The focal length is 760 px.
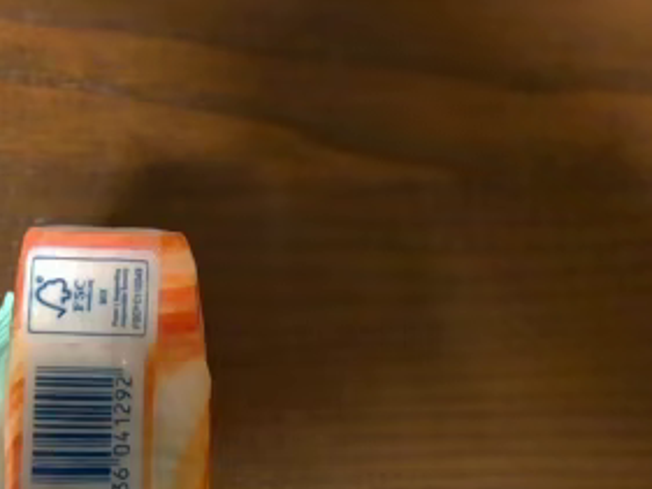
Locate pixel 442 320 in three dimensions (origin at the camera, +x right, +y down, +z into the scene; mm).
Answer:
(23, 16, 162)

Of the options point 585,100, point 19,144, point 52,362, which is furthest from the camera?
point 585,100

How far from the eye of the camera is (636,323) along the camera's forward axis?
170mm

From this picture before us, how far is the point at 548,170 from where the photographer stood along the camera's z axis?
0.568ft

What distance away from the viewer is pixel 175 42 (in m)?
0.162

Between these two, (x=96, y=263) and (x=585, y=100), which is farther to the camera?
(x=585, y=100)

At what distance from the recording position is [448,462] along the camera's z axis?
156 millimetres

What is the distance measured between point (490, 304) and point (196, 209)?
6.5cm

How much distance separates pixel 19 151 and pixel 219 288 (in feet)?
0.167

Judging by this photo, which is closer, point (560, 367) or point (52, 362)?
point (52, 362)

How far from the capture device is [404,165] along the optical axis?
0.167 m

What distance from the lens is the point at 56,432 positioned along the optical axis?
0.094 meters

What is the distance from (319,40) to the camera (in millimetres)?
169

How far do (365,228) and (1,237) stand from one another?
0.249ft

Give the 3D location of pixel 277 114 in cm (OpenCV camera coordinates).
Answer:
(-1.1, -2.8, 16.4)

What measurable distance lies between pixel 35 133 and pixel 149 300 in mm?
71

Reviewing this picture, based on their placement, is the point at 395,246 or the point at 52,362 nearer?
the point at 52,362

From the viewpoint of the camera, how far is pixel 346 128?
0.166 m

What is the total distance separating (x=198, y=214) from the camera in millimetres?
156

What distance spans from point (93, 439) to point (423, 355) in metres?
0.081

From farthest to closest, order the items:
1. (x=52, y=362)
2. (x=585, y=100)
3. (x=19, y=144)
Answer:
1. (x=585, y=100)
2. (x=19, y=144)
3. (x=52, y=362)

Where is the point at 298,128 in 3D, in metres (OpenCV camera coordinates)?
(-0.007, -0.025, 0.164)

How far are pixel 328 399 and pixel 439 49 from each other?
0.080 meters
